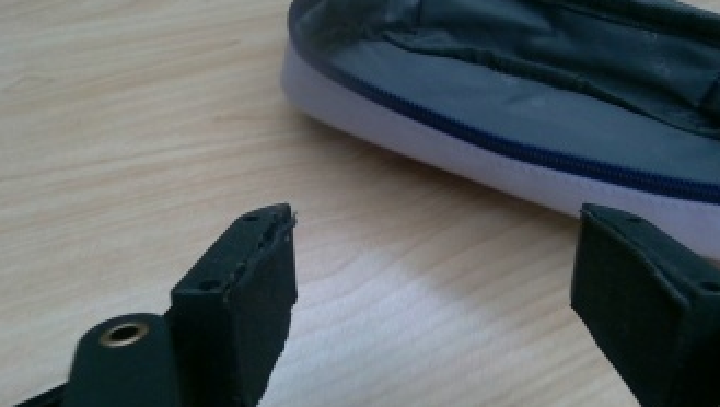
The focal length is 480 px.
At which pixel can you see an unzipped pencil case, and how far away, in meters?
(563,112), 0.232 meters

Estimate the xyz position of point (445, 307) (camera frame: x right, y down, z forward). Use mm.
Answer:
(31, 38, 172)

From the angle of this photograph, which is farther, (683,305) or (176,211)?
(176,211)

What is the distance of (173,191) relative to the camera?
202 millimetres

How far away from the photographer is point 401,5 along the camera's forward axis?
0.253 metres

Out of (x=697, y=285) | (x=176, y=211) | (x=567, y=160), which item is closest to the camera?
(x=697, y=285)

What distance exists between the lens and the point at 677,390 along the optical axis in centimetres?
6.7

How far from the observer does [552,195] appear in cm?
16.6

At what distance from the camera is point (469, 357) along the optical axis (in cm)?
16.1

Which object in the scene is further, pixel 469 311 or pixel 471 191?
pixel 471 191

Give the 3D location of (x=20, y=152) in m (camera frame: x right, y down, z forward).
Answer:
(-0.147, -0.022, 0.215)

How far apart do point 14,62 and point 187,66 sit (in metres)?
0.085

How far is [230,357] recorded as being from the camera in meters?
0.071

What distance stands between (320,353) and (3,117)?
18.7 centimetres

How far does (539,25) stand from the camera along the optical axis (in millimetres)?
237

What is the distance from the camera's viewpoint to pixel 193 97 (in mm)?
238

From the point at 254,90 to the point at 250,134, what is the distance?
31 millimetres
